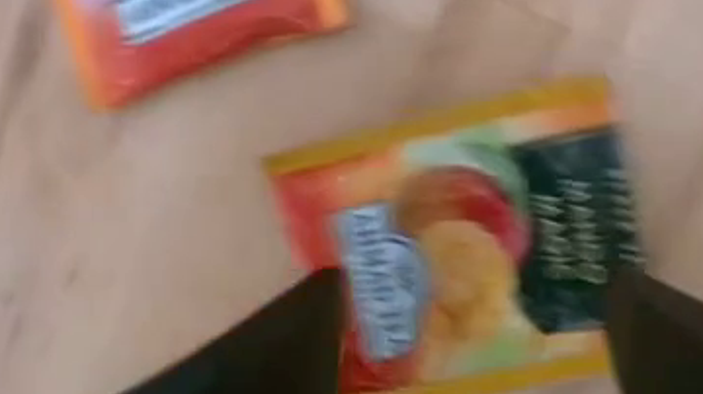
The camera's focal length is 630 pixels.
Query: Tell me the distance between the camera and the spot at (22, 281). Measure in meters. Tell me briefly.
Result: The spot at (22, 281) sits about 0.169m away.
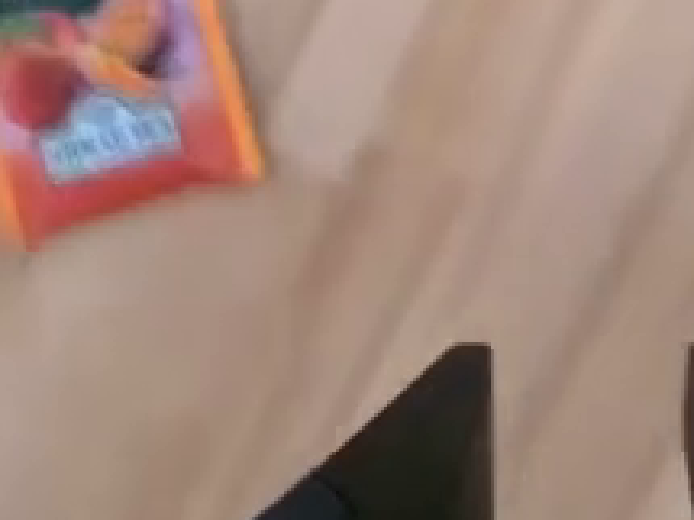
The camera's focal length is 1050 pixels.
Query: Tell me the distance between the camera and the spot at (392, 134). Measure in meters. Tell me briefly.
Result: The spot at (392, 134) sits about 0.245m away.
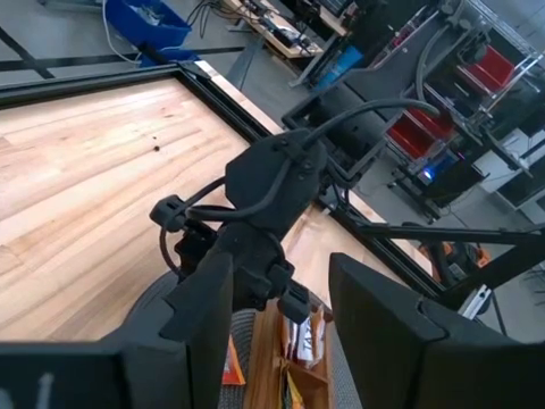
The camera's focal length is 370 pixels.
Query: Tell me the distance between the camera and the spot at (133, 131). Measure in meters. Tell me briefly.
Result: The spot at (133, 131) sits about 0.549m away.
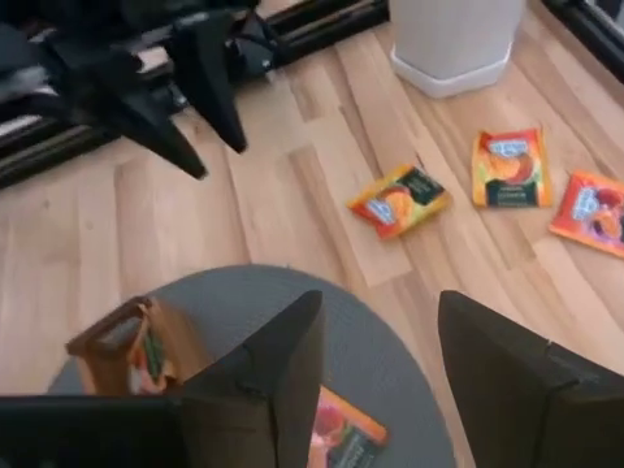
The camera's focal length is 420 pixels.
Query: Tell me the distance between the camera and the spot at (278, 255). Measure in meters. Tell me briefly.
Result: The spot at (278, 255) sits about 0.399m away.
